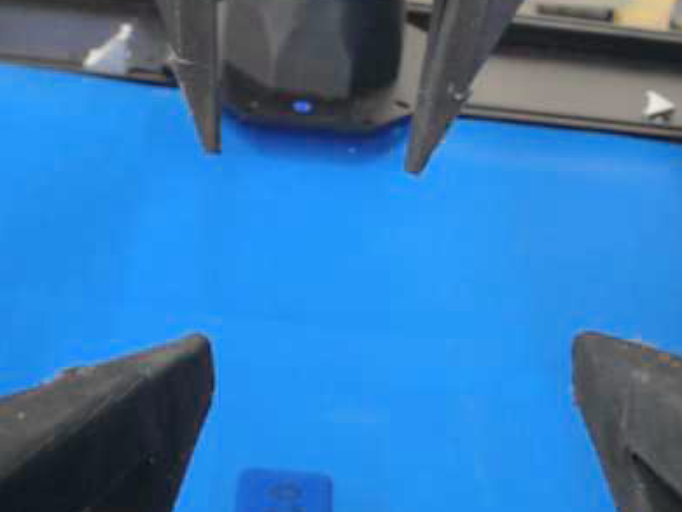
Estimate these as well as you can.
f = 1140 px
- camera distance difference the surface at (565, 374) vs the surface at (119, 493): 0.447 metres
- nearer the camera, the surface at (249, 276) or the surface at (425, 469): The surface at (425, 469)
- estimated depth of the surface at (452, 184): 0.707 metres
